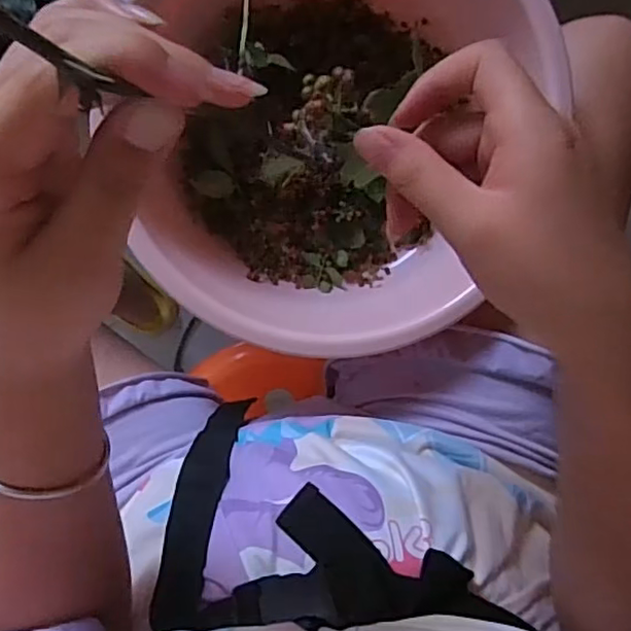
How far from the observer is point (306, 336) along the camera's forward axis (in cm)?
43.9

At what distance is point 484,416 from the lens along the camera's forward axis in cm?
47.4

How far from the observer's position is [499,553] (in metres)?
0.399

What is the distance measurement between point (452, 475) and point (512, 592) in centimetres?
7.6

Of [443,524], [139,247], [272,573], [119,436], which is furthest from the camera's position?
[119,436]

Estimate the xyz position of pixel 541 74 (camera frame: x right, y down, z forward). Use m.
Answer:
(0.156, -0.167, 0.438)

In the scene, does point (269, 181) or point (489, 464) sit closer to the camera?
point (489, 464)

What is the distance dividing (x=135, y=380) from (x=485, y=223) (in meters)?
0.358

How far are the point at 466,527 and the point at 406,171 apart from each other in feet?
0.831

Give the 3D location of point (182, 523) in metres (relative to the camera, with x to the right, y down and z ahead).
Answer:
(-0.082, 0.128, 0.386)

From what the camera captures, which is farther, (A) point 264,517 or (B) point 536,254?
(A) point 264,517

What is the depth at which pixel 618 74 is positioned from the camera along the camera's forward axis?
18.72 inches

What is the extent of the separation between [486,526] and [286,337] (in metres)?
0.177

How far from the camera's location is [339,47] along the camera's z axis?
532mm

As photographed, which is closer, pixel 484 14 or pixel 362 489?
pixel 362 489

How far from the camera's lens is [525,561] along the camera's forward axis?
0.426 m

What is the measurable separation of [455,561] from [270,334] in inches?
7.15

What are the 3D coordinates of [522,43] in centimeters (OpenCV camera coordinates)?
(14.6, -19.2, 44.5)

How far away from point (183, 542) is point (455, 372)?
0.232m

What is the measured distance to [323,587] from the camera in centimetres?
33.9

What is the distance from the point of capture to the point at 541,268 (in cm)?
22.1

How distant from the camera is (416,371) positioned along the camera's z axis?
0.497 metres

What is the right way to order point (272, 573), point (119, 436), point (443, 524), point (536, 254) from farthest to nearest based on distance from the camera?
point (119, 436)
point (443, 524)
point (272, 573)
point (536, 254)
